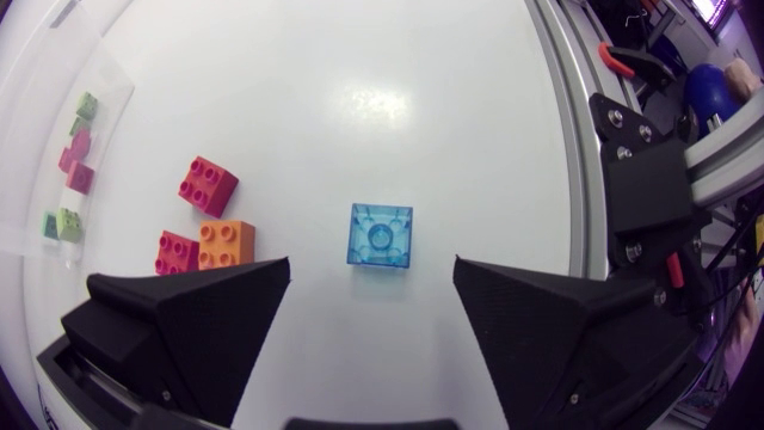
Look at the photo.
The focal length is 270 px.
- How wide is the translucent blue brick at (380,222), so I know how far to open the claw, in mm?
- ~31 mm.
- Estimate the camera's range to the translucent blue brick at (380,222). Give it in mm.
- ~140 mm.
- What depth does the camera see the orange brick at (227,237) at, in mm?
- ~143 mm.
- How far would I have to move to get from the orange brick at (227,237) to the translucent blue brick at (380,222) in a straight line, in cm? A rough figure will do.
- ~9 cm.
